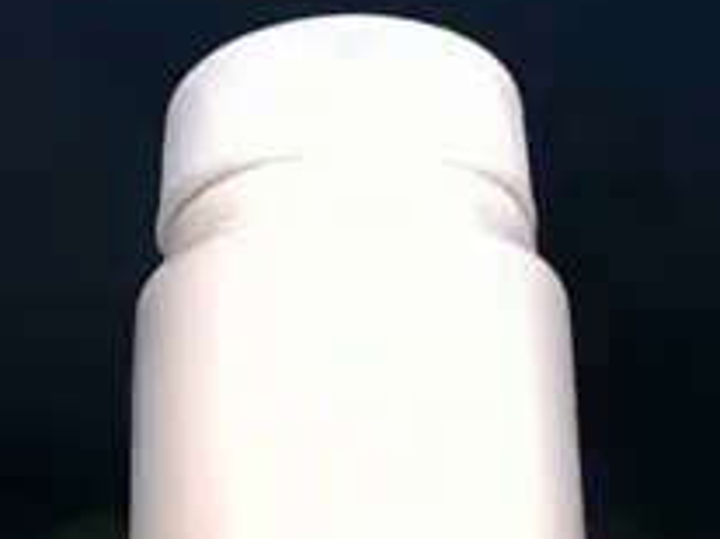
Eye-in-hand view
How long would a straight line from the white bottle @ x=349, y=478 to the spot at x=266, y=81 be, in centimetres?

4 centimeters.

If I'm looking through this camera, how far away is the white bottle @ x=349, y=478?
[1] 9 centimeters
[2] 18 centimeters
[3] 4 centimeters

1

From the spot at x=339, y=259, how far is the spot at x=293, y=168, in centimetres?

1 centimeter.

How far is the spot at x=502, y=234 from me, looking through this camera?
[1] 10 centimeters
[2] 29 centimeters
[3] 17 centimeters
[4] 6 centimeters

1

